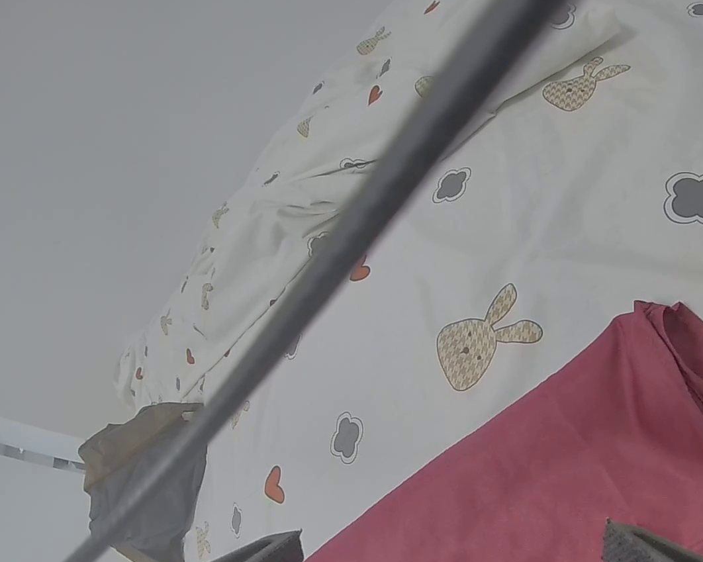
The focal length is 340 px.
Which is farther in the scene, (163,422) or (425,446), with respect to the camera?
(163,422)

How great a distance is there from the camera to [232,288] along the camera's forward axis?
64.1 cm

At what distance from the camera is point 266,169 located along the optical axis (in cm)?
83.4

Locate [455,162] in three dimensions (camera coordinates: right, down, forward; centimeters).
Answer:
(10.4, -13.0, 35.8)

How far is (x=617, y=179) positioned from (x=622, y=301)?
0.322 ft

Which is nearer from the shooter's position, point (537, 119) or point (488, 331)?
point (488, 331)

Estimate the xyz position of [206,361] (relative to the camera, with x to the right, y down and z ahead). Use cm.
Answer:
(-34.3, 17.2, 79.3)

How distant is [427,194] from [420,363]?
0.625 feet

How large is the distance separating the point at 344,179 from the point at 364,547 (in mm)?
398

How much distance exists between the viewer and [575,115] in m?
0.26

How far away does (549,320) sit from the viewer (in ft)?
0.63

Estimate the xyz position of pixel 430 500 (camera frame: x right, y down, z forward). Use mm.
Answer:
(43, 133, 179)

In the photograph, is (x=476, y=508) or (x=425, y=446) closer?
(x=476, y=508)

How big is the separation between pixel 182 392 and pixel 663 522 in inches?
41.62

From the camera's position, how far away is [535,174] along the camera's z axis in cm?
26.0

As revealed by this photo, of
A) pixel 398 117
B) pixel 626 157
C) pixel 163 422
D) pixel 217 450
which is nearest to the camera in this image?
pixel 626 157

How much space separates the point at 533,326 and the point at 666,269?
91mm

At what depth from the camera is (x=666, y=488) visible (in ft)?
0.28

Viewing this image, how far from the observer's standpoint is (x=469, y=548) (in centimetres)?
14.5

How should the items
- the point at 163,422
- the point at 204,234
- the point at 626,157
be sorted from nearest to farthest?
the point at 626,157, the point at 163,422, the point at 204,234

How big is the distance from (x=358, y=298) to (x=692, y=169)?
32.4 cm

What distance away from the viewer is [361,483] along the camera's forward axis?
0.26 meters

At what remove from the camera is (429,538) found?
16.6 cm
